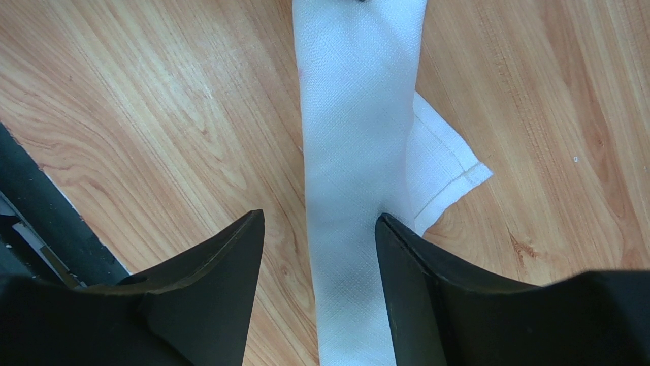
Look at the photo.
Looking at the image, is the white napkin at 391,163 situated on the gripper's left or right?
right
What distance separates the white napkin at 391,163 from the camera? I need it in cm. Digits only.
15
